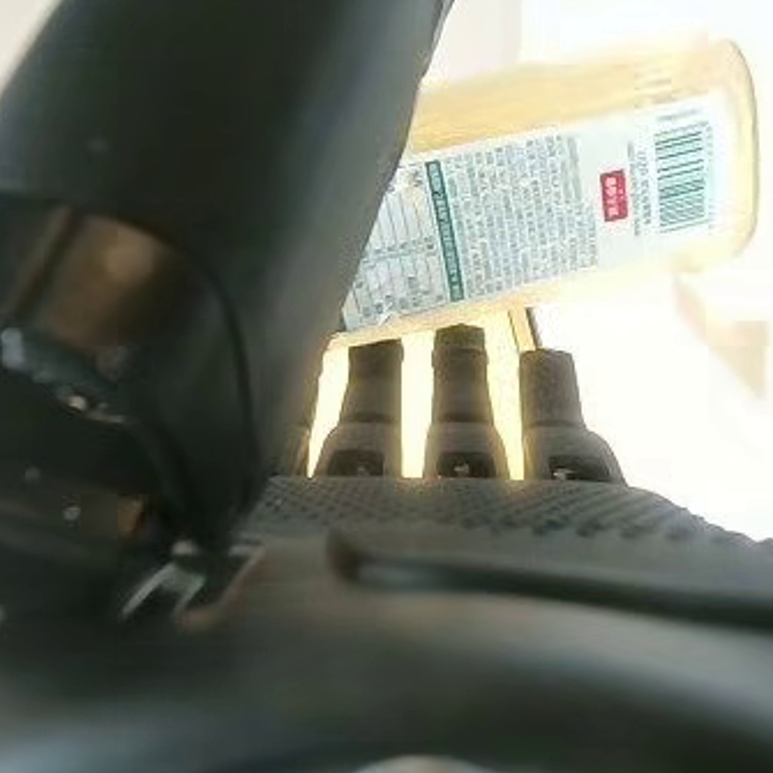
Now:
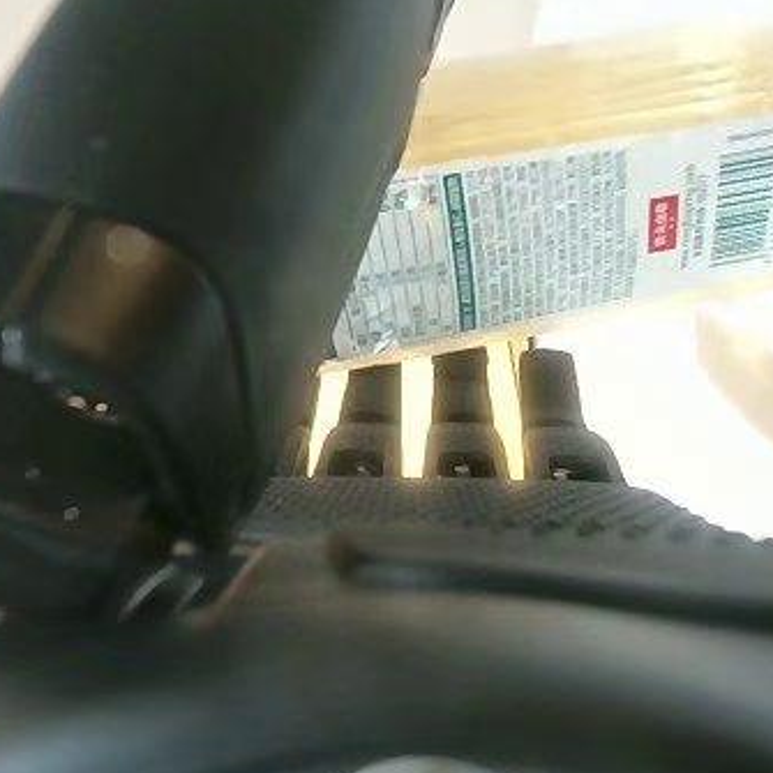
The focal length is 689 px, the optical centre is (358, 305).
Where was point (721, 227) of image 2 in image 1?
[664, 196]
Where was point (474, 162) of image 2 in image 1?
[451, 150]
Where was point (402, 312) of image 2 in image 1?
[399, 284]
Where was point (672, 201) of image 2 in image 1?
[619, 176]
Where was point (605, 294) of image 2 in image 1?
[573, 261]
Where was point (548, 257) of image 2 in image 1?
[519, 229]
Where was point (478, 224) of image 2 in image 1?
[458, 202]
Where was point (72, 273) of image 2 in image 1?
on the gripper
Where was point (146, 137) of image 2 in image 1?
on the gripper
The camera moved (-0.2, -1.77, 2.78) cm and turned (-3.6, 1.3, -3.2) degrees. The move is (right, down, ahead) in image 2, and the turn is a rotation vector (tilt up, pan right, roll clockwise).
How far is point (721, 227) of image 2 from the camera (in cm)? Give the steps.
In image 1: (664, 196)
Lens distortion: small
Without the rotation = (664, 196) rotated by (3.6, -1.3, 3.2) degrees = (656, 169)
Shift in x = 656 − 721 = -65 px
Pixels from centre = 656 − 358 = 298 px
Depth = (focal length × move right − pixels from centre × move ahead) / shift = (689 × (-0.2) − 298 × 2.78) / (-65) = (-137.8 − 828.44) / (-65) = -966.24 / (-65) = 14.9 cm
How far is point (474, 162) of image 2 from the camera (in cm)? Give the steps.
In image 1: (451, 150)
Lens distortion: small
Without the rotation = (451, 150) rotated by (3.6, -1.3, 3.2) degrees = (446, 109)
Shift in y = 109 − 162 = -53 px
Pixels from centre = 109 − 305 = -196 px
Depth = (focal length × move down − pixels from centre × move ahead) / shift = (689 × (-1.77) − (-196) × 2.78) / (-53) = (-1219.53 − (-544.88)) / (-53) = -674.65 / (-53) = 12.7 cm
